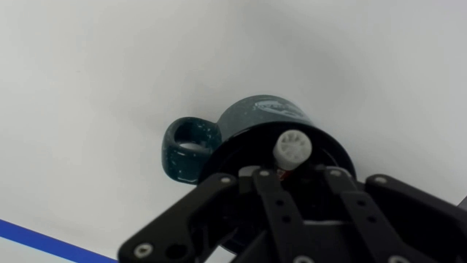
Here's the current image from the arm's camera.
1. Teleop here, how wide is the marker near (292, 148) so I can set the jaws? Roughly is fine. Tell me briefly.
About 2cm across.
2. Compute the depth of the marker near (292, 148) in camera coordinates. Roughly is fine. Tell me briefly.
Close to 15cm.
